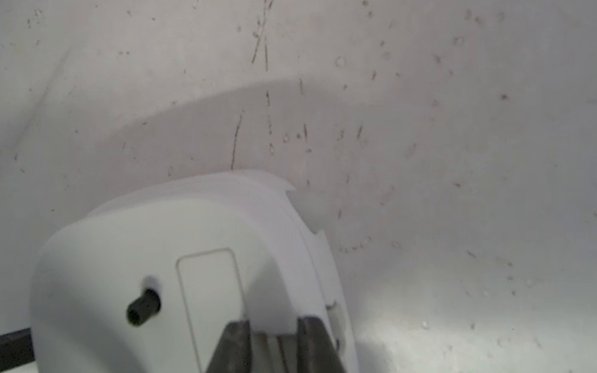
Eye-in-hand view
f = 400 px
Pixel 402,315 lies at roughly 13 cm from the camera.
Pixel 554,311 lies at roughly 12 cm from the camera.
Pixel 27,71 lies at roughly 16 cm from the camera.
